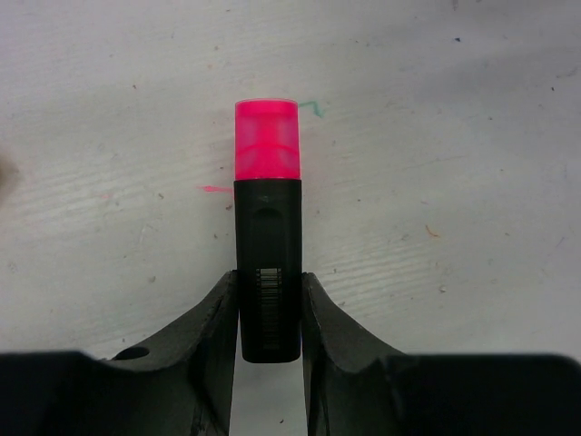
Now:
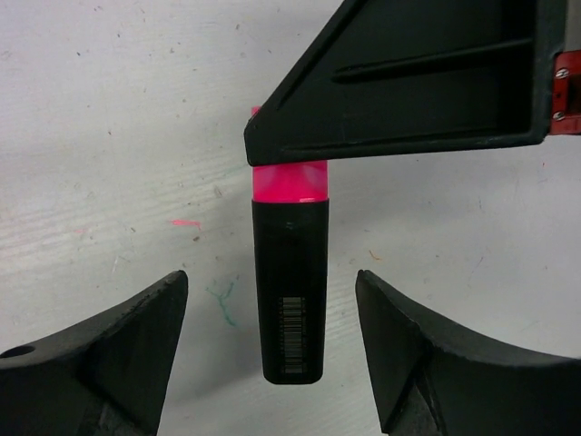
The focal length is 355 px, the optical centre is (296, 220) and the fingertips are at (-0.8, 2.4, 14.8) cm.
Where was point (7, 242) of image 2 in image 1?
[33, 206]
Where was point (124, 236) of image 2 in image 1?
[152, 203]
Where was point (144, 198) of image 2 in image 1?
[173, 161]
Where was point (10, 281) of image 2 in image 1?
[37, 248]
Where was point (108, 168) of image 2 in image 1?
[133, 127]
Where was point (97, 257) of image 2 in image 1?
[124, 225]
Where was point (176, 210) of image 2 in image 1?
[207, 175]
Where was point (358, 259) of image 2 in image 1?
[412, 235]
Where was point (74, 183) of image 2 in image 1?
[98, 144]
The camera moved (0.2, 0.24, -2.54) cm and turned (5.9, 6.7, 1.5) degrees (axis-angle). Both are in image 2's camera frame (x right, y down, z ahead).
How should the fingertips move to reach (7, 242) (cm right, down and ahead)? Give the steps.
In image 1: (33, 206)
Lens distortion: small
With the camera's turn undone = (33, 206) rotated by (-5.9, -6.7, -1.5) degrees = (-38, 251)
Disparity in x = -38 - 7 = -45 px
Pixels from centre = -38 - 296 = -334 px
Depth = (focal length · move right - pixels from centre · move ahead) / disparity = (355 · 0.2 - (-334) · (-2.54)) / (-45) = (71 - 848.36) / (-45) = -777.36 / (-45) = 17.3 cm
Right of the camera ≈ -14.3 cm
Down from the camera ≈ 1.0 cm
Offset = (right, down, depth) - fingertips = (-14.3, 1.0, 17.3) - (-0.8, 2.4, 14.8) = (-13.5, -1.4, 2.5) cm
Would the fingertips close on that exact spot? no
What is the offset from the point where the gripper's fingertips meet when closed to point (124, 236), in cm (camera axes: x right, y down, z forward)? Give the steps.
In image 1: (152, 203)
Lens distortion: small
With the camera's turn undone = (152, 203) rotated by (-5.9, -6.7, -1.5) degrees = (101, 244)
Disparity in x = 101 - 124 = -23 px
Pixels from centre = 101 - 296 = -195 px
Depth = (focal length · move right - pixels from centre · move ahead) / disparity = (355 · 0.2 - (-195) · (-2.54)) / (-23) = (71 - 495.3) / (-23) = -424.3 / (-23) = 18.4 cm
Right of the camera = (x - centre x) · depth / focal length = (124 - 296) · 18.4 / 355 = -8.9 cm
Down from the camera = (y - centre y) · depth / focal length = (236 - 220) · 18.4 / 355 = 0.8 cm
Offset = (right, down, depth) - fingertips = (-8.9, 0.8, 18.4) - (-0.8, 2.4, 14.8) = (-8.1, -1.6, 3.6) cm
Would the fingertips close on that exact spot? no
